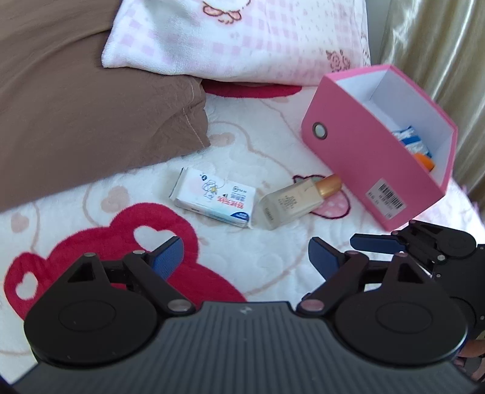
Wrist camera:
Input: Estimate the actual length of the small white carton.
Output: 83 millimetres
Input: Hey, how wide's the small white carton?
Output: 42 millimetres
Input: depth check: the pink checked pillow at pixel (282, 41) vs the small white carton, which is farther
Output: the pink checked pillow
